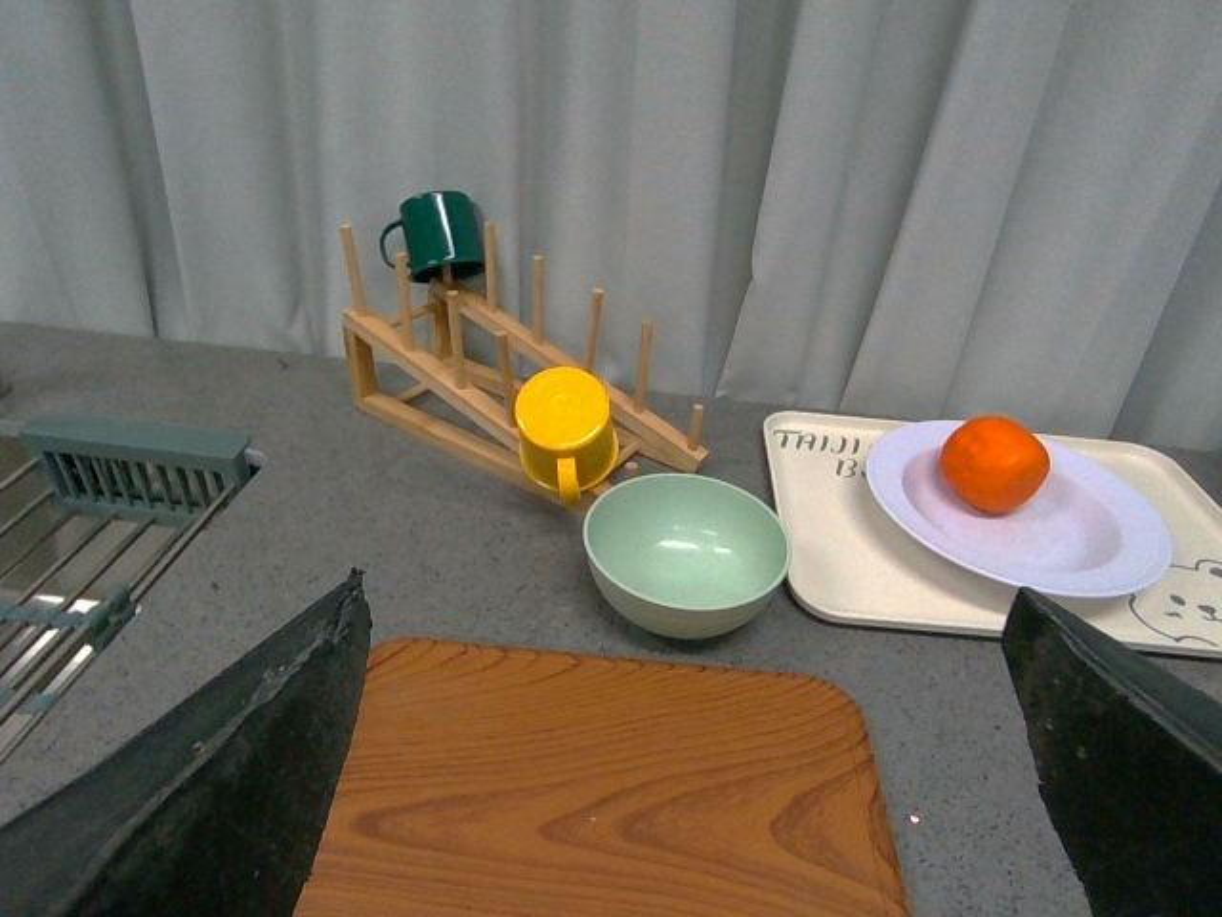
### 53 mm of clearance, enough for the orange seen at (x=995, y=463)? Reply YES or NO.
NO

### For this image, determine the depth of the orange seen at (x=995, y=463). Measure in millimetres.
about 592 mm

